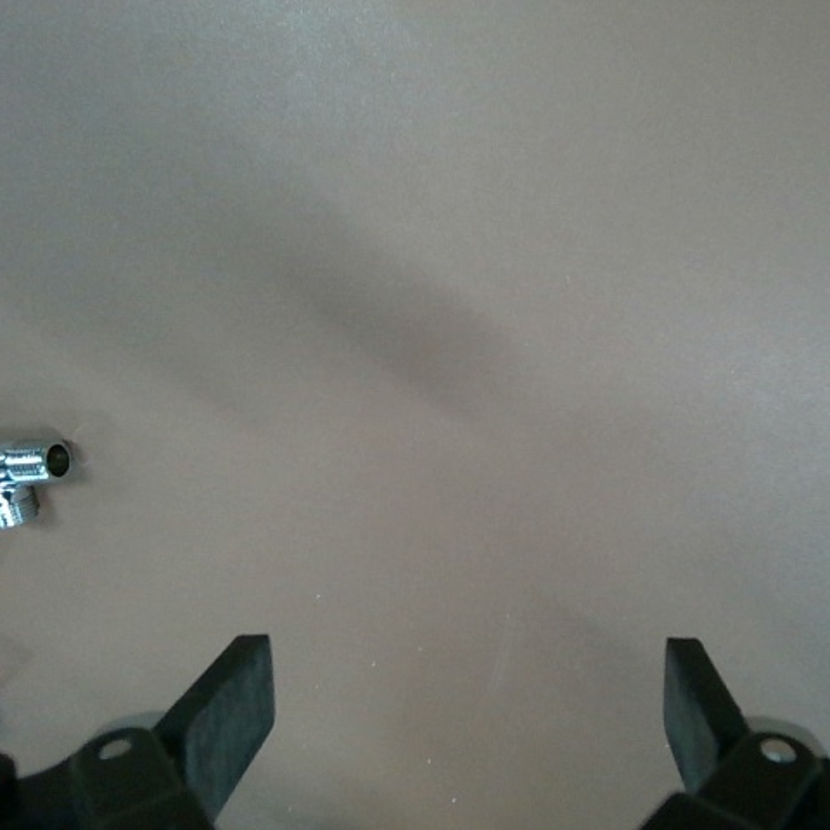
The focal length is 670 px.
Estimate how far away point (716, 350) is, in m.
0.272
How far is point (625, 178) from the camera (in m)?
0.257
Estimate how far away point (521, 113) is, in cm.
25.3
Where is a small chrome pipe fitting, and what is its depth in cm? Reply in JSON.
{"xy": [9, 476], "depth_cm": 28.1}
